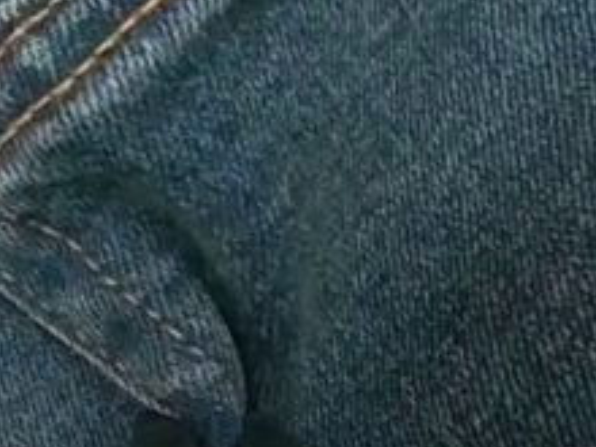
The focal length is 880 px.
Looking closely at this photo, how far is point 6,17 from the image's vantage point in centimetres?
10.9

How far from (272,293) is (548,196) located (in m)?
0.034

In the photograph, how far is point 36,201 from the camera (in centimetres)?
11.0

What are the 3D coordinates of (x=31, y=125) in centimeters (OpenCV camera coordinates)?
(-3.4, -1.2, 10.8)

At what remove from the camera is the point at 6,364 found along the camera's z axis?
11.0 centimetres

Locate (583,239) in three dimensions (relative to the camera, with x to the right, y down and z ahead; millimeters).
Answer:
(31, 2, 106)

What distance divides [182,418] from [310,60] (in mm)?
48

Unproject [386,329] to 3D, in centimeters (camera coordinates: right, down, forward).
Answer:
(1.0, 1.3, 10.8)

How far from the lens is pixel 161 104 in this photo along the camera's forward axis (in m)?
0.111

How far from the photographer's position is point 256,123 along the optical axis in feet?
0.374

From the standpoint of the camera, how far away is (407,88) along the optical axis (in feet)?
0.369

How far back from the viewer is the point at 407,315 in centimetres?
10.8

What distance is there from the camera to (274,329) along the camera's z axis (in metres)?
0.112

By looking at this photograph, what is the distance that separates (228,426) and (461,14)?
56mm

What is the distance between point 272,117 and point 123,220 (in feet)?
0.075

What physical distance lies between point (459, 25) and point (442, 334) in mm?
37

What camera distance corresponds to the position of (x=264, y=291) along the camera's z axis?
11.3 cm
